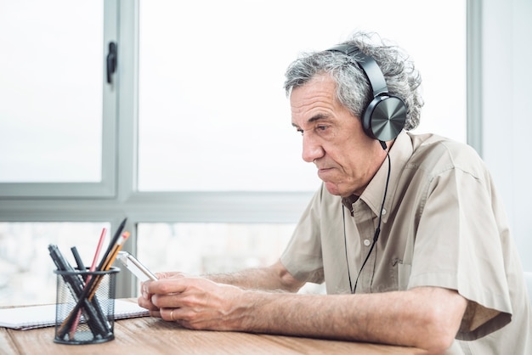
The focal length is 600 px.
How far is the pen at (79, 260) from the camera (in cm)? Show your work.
Edges: (72, 246), (83, 271)
Physical span across the view ≈ 5.2 cm
Span in the image = √((83 - 72)² + (271 - 246)²) = 27 px
Depth = focal length × physical span / span in the image = 600 × 5.2 / 27 = 115.6 cm
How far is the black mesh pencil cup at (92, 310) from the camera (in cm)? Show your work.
Edges: (87, 270), (87, 344)
Physical span across the view ≈ 13.2 cm
Span in the image = 344 - 270 = 74 px
Depth = focal length × physical span / span in the image = 600 × 13.2 / 74 = 107.0 cm
